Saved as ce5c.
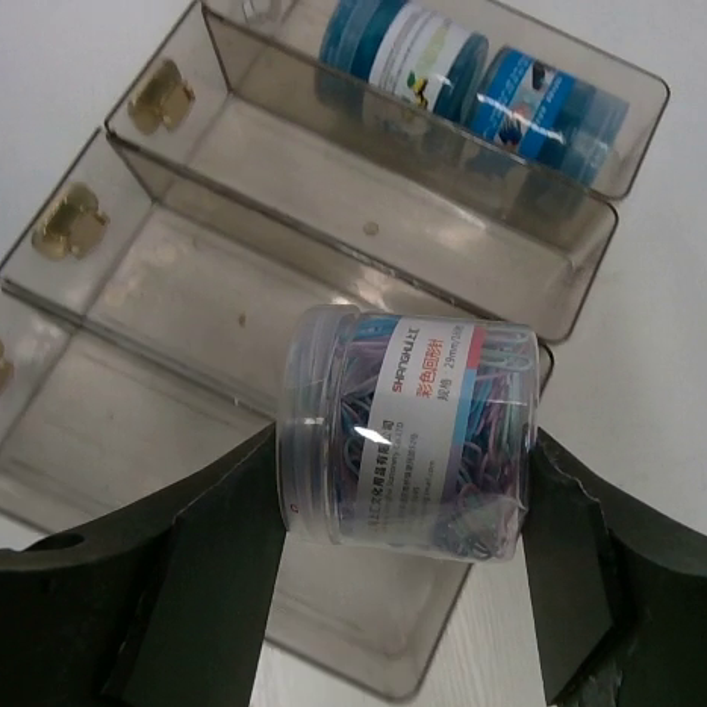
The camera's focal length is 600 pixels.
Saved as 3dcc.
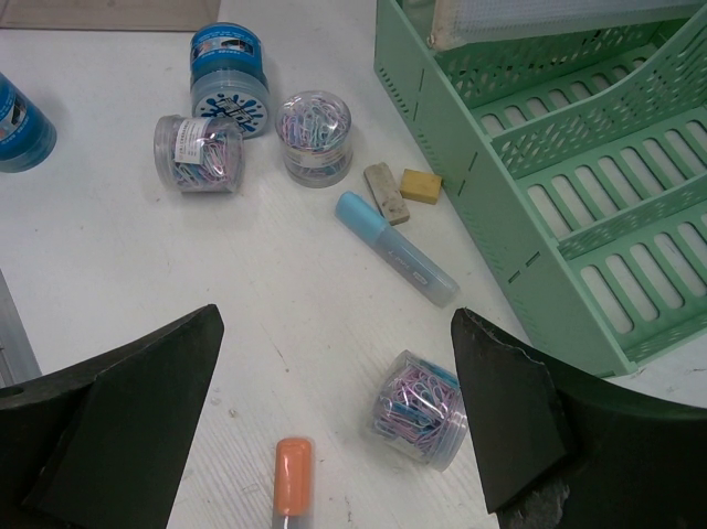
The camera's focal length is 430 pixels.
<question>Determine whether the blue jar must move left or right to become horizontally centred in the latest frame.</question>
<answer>right</answer>
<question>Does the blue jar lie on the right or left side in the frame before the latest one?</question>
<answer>right</answer>
